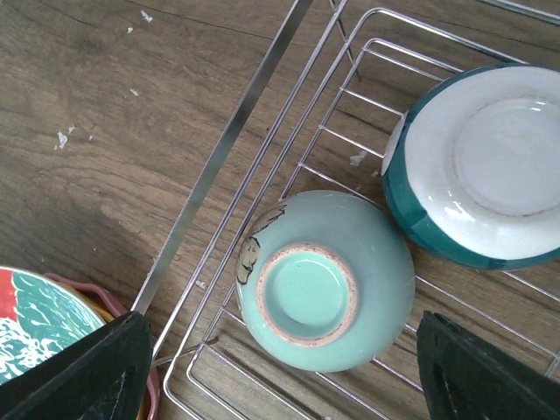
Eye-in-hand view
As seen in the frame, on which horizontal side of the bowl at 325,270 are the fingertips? Left
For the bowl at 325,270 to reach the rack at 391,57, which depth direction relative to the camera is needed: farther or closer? Farther
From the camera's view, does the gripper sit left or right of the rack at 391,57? Left
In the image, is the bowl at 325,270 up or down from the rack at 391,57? Down
